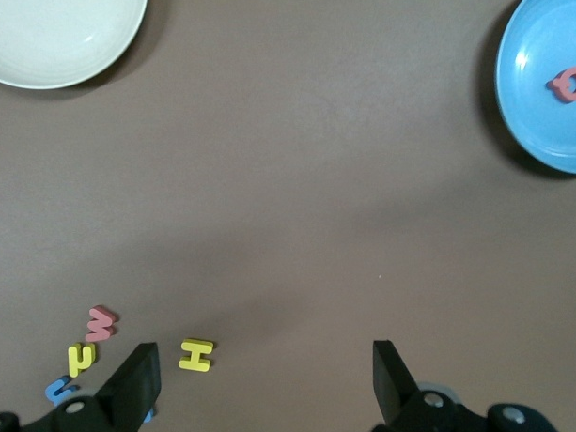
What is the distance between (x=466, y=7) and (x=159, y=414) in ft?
1.728

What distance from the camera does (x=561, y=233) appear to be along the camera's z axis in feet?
1.257

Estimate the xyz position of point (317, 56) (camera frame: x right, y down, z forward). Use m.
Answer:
(0.028, -0.155, 0.352)

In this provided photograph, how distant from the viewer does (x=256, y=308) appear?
1.253 ft

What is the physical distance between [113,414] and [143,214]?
0.276 metres

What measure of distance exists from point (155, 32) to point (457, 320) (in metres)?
0.427

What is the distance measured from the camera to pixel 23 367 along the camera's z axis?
38.0 centimetres

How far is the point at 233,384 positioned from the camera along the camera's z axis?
1.286 feet

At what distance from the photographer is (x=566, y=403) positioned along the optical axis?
0.411 m

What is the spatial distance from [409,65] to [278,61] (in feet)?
0.423

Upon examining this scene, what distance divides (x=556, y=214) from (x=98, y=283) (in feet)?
1.591

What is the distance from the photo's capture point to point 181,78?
13.77 inches

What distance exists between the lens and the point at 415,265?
382mm

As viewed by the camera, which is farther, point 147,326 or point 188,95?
point 147,326

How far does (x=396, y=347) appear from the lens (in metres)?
0.393

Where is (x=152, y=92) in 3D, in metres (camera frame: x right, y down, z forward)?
(-0.131, -0.120, 0.350)

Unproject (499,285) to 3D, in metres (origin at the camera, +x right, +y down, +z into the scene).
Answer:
(0.228, 0.075, 0.388)

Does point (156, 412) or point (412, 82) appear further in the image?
point (156, 412)

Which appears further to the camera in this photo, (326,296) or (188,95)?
(326,296)

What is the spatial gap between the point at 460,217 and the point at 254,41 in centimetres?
27.4

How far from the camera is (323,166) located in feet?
1.199
